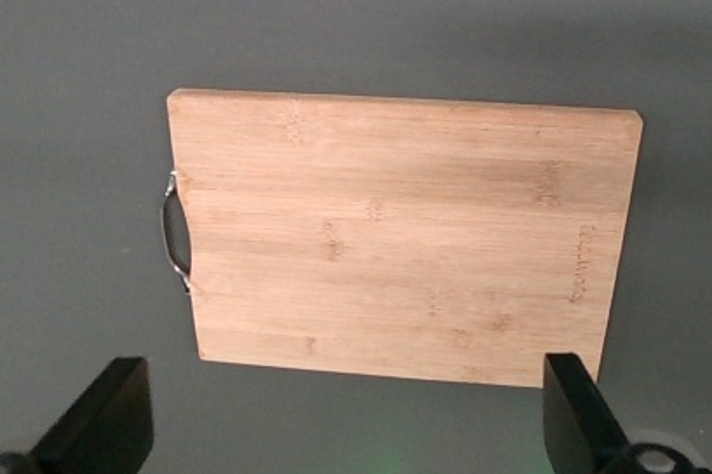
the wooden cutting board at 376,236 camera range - 0.503 metres
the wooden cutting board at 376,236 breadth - 0.321 metres
